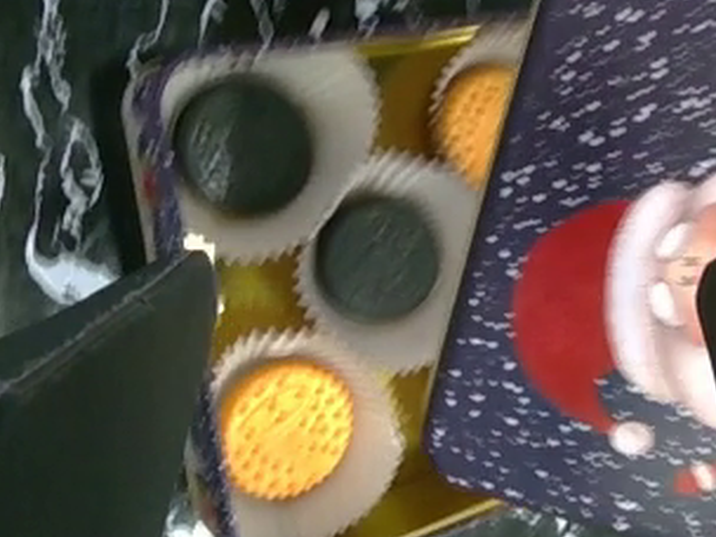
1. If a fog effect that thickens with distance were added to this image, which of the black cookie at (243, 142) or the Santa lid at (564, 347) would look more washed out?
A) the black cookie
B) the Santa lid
A
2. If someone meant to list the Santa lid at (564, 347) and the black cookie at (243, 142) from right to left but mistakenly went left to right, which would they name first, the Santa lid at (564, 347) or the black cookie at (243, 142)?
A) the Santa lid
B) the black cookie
B
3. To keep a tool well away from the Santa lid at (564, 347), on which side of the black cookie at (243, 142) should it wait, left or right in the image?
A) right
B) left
B
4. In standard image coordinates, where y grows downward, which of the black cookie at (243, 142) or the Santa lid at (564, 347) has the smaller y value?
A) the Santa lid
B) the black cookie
B
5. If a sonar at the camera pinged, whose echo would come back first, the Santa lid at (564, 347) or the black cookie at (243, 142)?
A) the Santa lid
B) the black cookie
A
